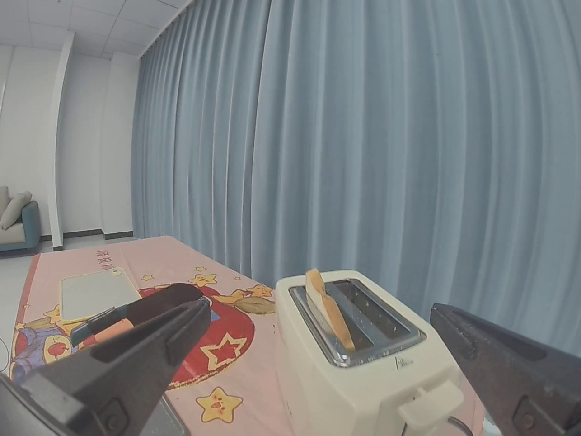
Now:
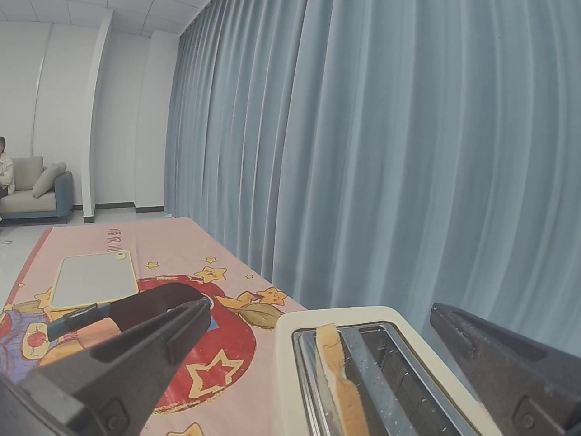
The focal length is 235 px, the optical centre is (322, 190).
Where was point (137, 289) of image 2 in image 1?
[140, 296]
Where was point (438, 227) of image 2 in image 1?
[396, 220]
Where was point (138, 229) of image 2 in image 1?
[125, 249]
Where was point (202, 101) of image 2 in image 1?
[167, 123]
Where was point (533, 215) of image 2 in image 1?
[475, 202]
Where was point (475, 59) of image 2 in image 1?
[416, 75]
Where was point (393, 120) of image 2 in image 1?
[349, 132]
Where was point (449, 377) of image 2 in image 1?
[396, 302]
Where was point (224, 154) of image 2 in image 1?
[193, 173]
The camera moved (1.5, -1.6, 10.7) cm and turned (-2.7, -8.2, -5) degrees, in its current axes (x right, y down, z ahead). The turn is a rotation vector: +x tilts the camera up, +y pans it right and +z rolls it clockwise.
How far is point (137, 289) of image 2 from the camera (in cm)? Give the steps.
Same point in image 1: (140, 296)
Lens distortion: too large to triangulate
Depth by eye: about 39.7 cm
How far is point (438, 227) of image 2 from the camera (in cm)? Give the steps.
Same point in image 1: (396, 220)
Lens distortion: too large to triangulate
Depth by eye: about 71.6 cm
